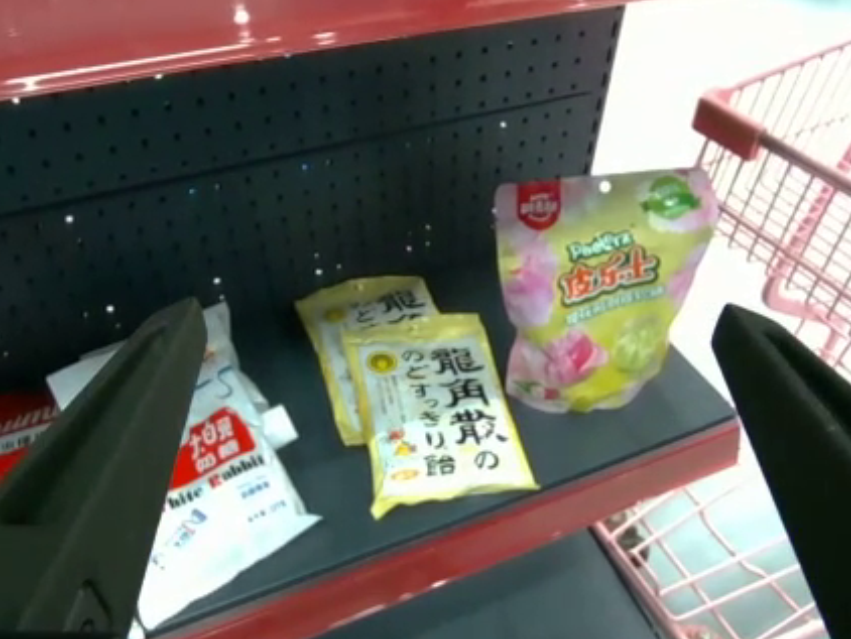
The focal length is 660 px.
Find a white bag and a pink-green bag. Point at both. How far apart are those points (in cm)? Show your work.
White bag: at (206, 482), depth ≈ 49.6 cm
Pink-green bag: at (601, 283), depth ≈ 51.8 cm
Difference across the image ≈ 33.8 cm
Depth difference = 51.8 − 49.6 = 2.2 cm
Distance = √(difference across the image² + depth difference²) = √(33.8² + 2.2²) = 33.9 cm
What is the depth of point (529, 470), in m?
0.535
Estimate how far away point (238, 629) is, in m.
0.472
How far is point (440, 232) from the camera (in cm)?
69.6
